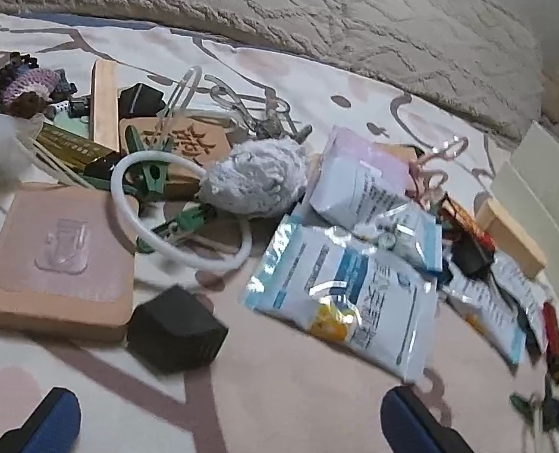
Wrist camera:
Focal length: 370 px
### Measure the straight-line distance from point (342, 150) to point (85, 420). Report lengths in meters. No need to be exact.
0.22 m

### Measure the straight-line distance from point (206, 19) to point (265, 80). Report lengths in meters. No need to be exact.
0.25 m

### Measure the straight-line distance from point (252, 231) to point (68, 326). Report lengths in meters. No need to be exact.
0.11 m

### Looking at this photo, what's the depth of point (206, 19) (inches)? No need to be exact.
21 in

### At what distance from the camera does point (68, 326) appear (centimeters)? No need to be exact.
12 cm

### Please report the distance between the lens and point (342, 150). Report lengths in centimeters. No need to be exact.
25 cm

